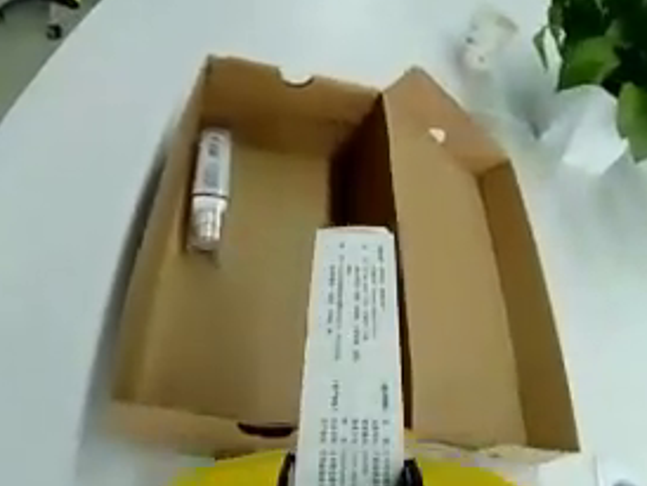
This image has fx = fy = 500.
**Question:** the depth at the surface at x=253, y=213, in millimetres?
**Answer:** 411

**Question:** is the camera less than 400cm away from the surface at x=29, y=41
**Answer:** Yes.

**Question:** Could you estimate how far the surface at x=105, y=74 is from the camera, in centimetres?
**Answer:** 47.0

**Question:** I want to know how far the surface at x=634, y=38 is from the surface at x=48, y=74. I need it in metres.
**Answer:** 0.631

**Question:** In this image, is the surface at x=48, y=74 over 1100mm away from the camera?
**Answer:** No.

